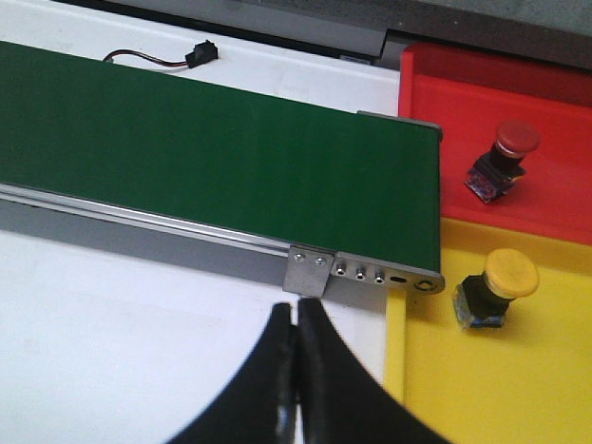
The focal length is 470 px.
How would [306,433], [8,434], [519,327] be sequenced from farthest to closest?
[519,327], [8,434], [306,433]

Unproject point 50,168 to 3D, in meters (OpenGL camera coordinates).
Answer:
(-0.183, 0.040, -0.350)

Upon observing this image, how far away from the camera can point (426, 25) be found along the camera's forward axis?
51.3 cm

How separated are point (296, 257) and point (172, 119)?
0.160 metres

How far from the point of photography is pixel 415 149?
40.0 cm

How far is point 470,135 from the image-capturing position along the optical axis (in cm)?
51.8

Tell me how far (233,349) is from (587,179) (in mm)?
405

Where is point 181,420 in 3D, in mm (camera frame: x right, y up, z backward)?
(-78, -136, -328)

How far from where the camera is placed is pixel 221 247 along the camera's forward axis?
1.341 ft

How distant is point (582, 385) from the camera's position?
36.7 cm

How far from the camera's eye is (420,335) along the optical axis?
379 mm

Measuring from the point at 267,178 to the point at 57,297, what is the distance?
188 millimetres

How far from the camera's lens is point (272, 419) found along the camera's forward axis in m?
0.067

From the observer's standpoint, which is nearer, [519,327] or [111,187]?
[111,187]

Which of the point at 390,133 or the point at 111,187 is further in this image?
the point at 390,133

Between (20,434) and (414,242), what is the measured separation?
0.298 m

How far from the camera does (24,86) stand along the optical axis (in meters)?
0.394

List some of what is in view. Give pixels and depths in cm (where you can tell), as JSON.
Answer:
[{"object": "red tray", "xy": [447, 97], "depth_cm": 55.1}, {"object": "yellow button", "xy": [509, 272], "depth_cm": 33.3}, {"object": "red button", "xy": [513, 141], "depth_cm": 40.6}, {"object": "yellow tray", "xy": [504, 402], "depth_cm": 35.4}, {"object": "cable", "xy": [197, 56]}]
